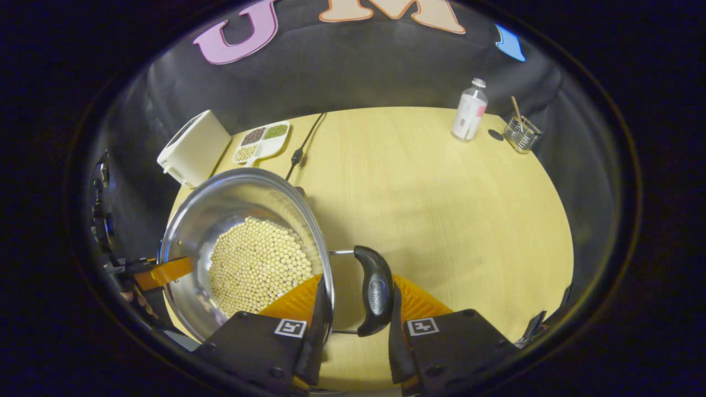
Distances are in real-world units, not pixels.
1. distance pixel x=207, y=168 and pixel x=248, y=284
36.6 centimetres
2. distance pixel x=442, y=124 and pixel x=448, y=221
31.9 centimetres
3. distance pixel x=443, y=230 and pixel x=349, y=125
35.4 centimetres
4. As seen in the photo, which lies farther from the camera: pixel x=248, y=284 or pixel x=349, y=125?
pixel x=349, y=125
5. Depth reading at pixel x=207, y=168?
33.1 centimetres
6. Compared with pixel x=207, y=248, is pixel x=442, y=124 closer to the camera?
no
7. Is distance camera to pixel x=443, y=230 smaller than 10 centimetres?
no
